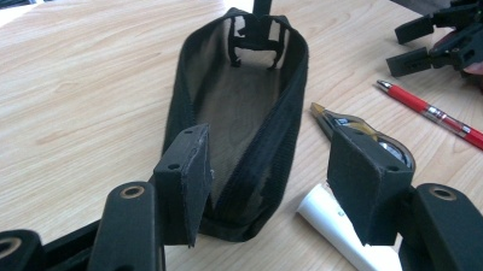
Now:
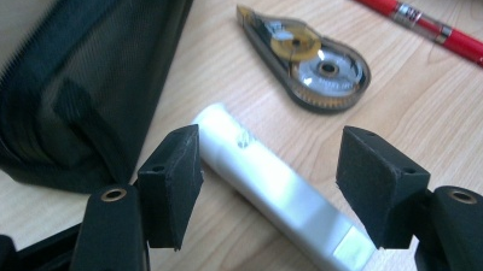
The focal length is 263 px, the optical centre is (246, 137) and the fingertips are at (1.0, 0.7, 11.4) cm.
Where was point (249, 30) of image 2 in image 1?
[321, 121]
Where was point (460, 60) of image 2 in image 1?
[478, 151]
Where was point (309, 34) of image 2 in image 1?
[367, 128]
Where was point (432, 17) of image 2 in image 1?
[454, 116]
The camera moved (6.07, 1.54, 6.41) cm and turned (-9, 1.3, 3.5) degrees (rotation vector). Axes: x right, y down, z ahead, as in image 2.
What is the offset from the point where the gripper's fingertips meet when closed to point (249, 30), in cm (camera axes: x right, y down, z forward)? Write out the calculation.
In image 1: (321, 121)
Lens distortion: small
With the camera's turn undone = (321, 121) rotated by (9, -1.3, -3.5) degrees = (314, 75)
Parallax in x = 314 - 249 = 65 px
Pixels from centre = 314 - 246 = 68 px
Depth = (focal length · move right - pixels from centre · move ahead) / parallax = (263 · 6.07 - 68 · 6.41) / 65 = (1596.41 - 435.88) / 65 = 1160.53 / 65 = 17.9 cm
Right of the camera = (x - centre x) · depth / focal length = (249 - 246) · 17.9 / 263 = 0.2 cm
Down from the camera = (y - centre y) · depth / focal length = (30 - 137) · 17.9 / 263 = -7.3 cm
Offset = (right, down, depth) - fingertips = (0.2, -7.3, 17.9) - (1.0, 0.7, 11.4) = (-0.8, -8.0, 6.5) cm
If I closed now, would that point be between the fingertips? no
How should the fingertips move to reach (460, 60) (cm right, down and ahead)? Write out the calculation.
In image 1: (478, 151)
Lens distortion: small
With the camera's turn undone = (478, 151) rotated by (9, -1.3, -3.5) degrees = (469, 96)
Parallax in y = 96 - 60 = 36 px
Pixels from centre = 96 - 137 = -41 px
Depth = (focal length · move down - pixels from centre · move ahead) / parallax = (263 · 1.54 - (-41) · 6.41) / 36 = (405.02 - (-262.81)) / 36 = 667.83 / 36 = 18.6 cm
Right of the camera ≈ 15.3 cm
Down from the camera ≈ -5.5 cm
Offset = (right, down, depth) - fingertips = (15.3, -5.5, 18.6) - (1.0, 0.7, 11.4) = (14.3, -6.2, 7.2) cm
If I closed now, would that point be between the fingertips? no
